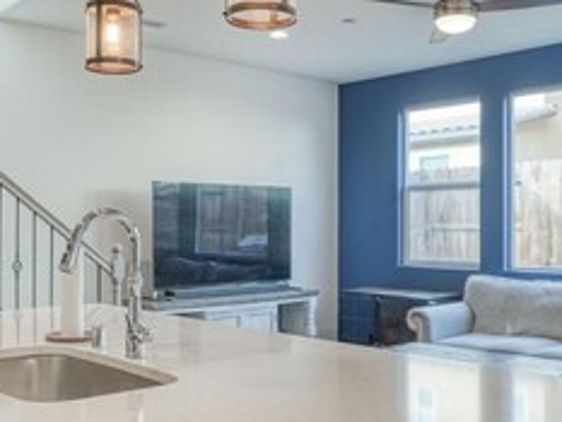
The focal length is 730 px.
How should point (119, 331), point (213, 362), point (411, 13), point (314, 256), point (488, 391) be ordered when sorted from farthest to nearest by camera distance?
point (314, 256), point (411, 13), point (119, 331), point (213, 362), point (488, 391)

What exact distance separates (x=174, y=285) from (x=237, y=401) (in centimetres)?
425

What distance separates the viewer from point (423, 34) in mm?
5655

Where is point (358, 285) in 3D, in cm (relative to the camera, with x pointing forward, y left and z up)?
(744, -79, -77)

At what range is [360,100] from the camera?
749cm

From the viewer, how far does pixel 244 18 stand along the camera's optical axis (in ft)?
6.01

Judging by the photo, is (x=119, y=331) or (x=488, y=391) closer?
(x=488, y=391)

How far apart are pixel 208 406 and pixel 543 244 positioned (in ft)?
17.3

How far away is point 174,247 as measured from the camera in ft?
18.7

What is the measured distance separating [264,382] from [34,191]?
4080 mm

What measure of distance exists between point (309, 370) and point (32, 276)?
3771mm

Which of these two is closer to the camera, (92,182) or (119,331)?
(119,331)

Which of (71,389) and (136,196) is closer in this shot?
(71,389)

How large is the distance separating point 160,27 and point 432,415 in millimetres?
4567

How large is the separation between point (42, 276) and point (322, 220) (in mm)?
3136

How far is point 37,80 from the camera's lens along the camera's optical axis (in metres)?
5.35

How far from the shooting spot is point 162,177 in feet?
20.0

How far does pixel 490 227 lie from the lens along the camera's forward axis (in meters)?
6.40

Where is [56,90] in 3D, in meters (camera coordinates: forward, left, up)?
(5.46, 1.68, 0.89)

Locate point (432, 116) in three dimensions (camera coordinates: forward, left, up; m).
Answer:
(7.02, -1.45, 0.89)

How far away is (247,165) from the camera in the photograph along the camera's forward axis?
675cm

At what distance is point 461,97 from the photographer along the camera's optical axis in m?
6.65

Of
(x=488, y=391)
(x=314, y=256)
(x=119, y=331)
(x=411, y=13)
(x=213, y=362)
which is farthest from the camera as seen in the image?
(x=314, y=256)
